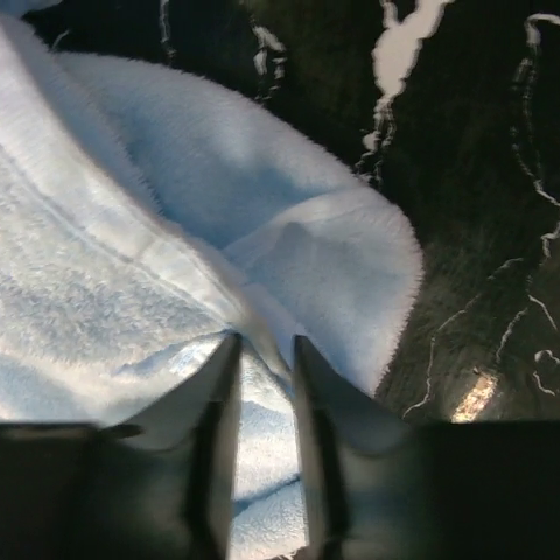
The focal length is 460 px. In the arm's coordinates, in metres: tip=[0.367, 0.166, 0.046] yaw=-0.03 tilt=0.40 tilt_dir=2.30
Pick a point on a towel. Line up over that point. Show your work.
Towel: pixel (70, 233)
Where the gripper would land: (266, 344)
Gap right in the picture: about -0.067 m
Gap up in the picture: about 0.031 m
Picture right, in the arm's axes = (cos(yaw), sin(yaw)) = (cos(-0.03), sin(-0.03)) = (1.000, -0.030)
Picture up, in the arm's axes = (-sin(yaw), cos(yaw)) = (0.030, 1.000)
Move = gap right * picture right + gap up * picture up = -0.067 * (1.000, -0.030) + 0.031 * (0.030, 1.000) = (-0.066, 0.033) m
Goal = tip + move = (0.367, 0.166) + (-0.066, 0.033) = (0.301, 0.199) m
Distance to move = sqrt((-0.066)^2 + 0.033^2) = 0.074 m
Lined up before moving (within 0.02 m)? 0.074 >= 0.02, so no
